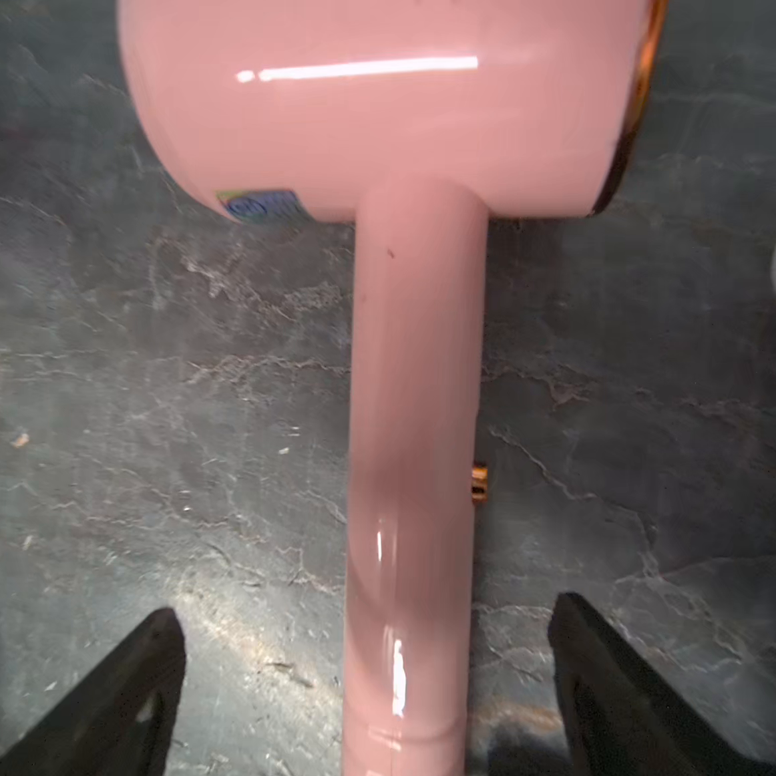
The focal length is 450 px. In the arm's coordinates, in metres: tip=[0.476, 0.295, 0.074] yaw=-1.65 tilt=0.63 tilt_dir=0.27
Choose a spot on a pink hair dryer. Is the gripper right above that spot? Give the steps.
Pink hair dryer: pixel (412, 118)
Going straight down, the gripper lands at: (378, 617)
Gap right in the image ≈ 0.013 m
Gap up in the image ≈ 0.098 m
Image right, in the arm's axes = (cos(yaw), sin(yaw)) = (cos(-1.65), sin(-1.65)) = (-0.079, -0.997)
Image up, in the arm's axes = (-sin(yaw), cos(yaw)) = (0.997, -0.079)
Move = gap right × image right + gap up × image up = 0.013 × (-0.079, -0.997) + 0.098 × (0.997, -0.079) = (0.097, -0.021) m
Target = tip + move = (0.476, 0.295) + (0.097, -0.021) = (0.573, 0.274) m
Distance to move = √(0.097² + (-0.021)²) = 0.099 m
Lined up (within 0.02 m)? 0.099 ≥ 0.02, so no
